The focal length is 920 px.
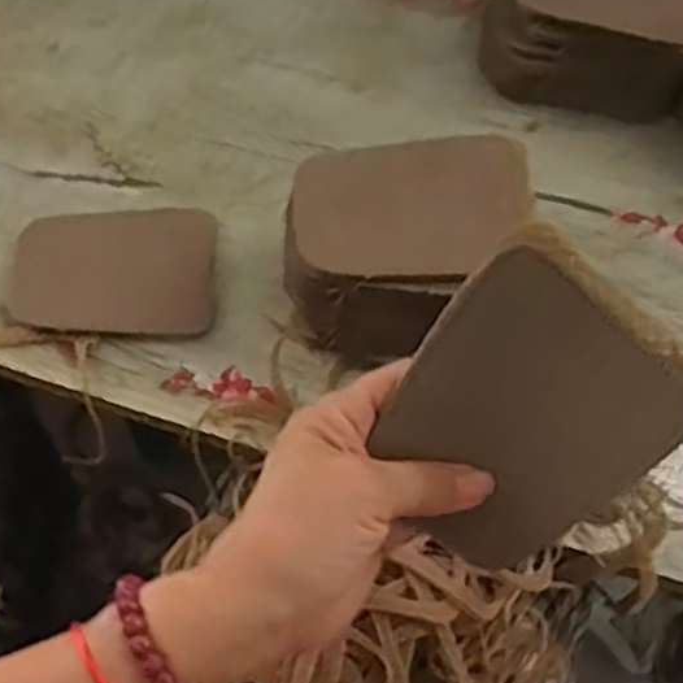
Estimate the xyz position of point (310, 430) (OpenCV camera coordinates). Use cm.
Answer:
(-1.1, 3.3, 33.9)

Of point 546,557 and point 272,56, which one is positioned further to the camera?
point 272,56

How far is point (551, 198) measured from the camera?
582mm

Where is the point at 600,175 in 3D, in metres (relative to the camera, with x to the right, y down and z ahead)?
(0.162, -0.102, 0.596)

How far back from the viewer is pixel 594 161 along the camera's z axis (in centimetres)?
60.2

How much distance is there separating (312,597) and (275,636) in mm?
21

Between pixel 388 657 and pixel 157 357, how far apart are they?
0.694ft

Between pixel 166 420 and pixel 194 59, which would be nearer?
pixel 166 420

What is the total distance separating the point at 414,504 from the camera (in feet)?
1.11

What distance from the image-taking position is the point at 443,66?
637 mm

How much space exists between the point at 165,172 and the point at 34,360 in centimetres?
15.1

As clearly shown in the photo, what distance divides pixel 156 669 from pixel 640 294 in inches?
14.59

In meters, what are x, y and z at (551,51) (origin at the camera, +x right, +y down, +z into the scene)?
(0.130, -0.179, 0.597)

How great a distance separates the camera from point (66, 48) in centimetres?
64.3

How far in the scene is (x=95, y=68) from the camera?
63.5cm

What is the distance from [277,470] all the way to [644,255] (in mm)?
328

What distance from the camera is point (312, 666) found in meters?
0.40

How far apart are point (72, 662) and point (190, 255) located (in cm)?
29.0

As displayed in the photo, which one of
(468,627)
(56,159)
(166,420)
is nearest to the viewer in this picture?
(468,627)

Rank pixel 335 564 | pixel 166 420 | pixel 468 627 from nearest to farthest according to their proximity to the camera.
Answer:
1. pixel 335 564
2. pixel 468 627
3. pixel 166 420

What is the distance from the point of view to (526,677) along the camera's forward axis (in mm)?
443

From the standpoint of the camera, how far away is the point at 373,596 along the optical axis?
0.42 meters

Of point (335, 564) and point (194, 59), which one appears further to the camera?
point (194, 59)
